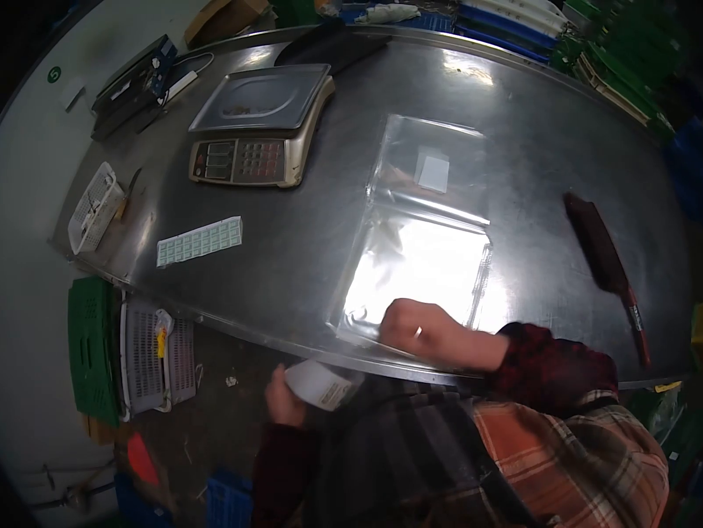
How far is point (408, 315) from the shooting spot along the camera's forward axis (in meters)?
0.276

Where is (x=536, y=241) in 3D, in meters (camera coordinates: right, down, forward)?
(0.411, -0.052, 0.499)

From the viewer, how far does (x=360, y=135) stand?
0.605 metres

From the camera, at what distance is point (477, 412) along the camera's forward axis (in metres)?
0.221

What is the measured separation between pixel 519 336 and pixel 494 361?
1.76 inches

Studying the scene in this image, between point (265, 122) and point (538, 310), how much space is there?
0.715 metres

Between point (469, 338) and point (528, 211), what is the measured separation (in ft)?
1.328

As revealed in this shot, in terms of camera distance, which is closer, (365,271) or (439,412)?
(439,412)

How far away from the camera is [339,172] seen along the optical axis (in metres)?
0.585

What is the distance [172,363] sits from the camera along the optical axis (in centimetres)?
103.9

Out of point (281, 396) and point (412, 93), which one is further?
point (412, 93)

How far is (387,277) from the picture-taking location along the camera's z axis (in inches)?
19.99

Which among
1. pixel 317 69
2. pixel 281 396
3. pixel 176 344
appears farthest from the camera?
pixel 176 344

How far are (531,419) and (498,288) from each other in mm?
342

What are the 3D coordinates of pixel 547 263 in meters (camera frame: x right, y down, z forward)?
(0.432, -0.003, 0.483)

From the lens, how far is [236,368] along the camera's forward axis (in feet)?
4.124

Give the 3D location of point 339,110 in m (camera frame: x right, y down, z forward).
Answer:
(-0.036, -0.410, 0.638)

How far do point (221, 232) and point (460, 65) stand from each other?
0.886 meters

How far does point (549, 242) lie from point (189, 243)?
0.855 meters

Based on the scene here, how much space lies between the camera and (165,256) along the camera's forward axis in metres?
0.570

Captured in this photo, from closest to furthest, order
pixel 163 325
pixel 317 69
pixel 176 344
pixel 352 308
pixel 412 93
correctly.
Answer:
pixel 352 308
pixel 317 69
pixel 412 93
pixel 163 325
pixel 176 344

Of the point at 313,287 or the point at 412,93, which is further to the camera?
the point at 412,93

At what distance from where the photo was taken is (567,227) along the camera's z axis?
0.498m
